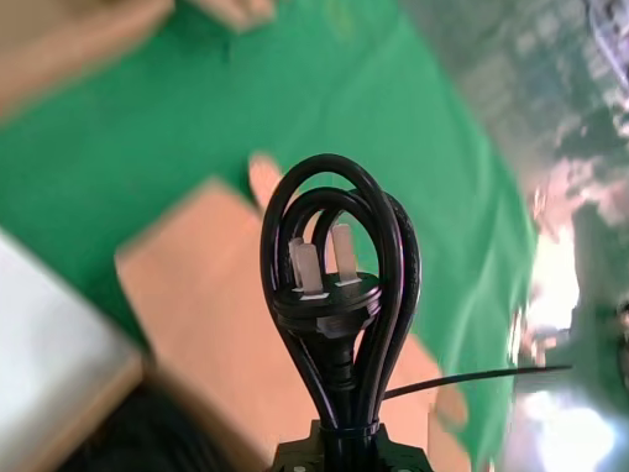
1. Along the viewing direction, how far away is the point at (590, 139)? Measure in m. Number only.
4.04
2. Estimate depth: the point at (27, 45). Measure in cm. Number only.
30
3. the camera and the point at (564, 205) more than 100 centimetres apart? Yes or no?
yes
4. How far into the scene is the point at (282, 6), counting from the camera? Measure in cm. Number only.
49
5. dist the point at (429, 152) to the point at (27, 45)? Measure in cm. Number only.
43
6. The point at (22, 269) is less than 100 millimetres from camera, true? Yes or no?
no
